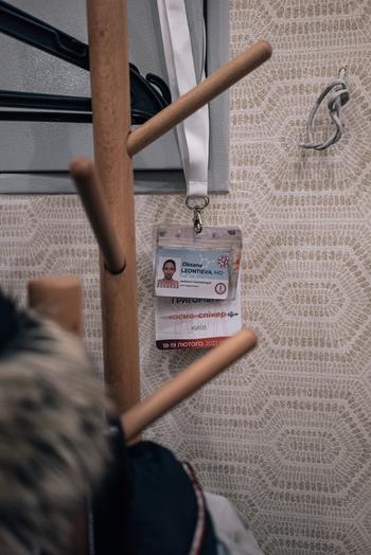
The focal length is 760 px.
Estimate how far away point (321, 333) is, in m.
0.901
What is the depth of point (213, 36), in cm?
87.1
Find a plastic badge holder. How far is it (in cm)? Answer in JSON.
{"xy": [197, 262], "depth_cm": 89.6}
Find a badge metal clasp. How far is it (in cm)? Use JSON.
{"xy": [197, 211], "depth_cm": 89.9}
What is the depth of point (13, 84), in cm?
90.6
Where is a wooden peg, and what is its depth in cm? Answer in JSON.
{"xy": [198, 96], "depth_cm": 67.6}
